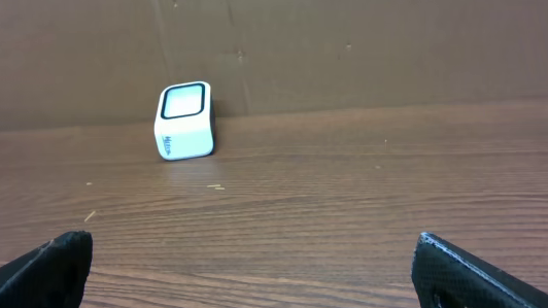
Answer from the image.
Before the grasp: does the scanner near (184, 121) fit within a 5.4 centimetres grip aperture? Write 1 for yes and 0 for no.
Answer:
0
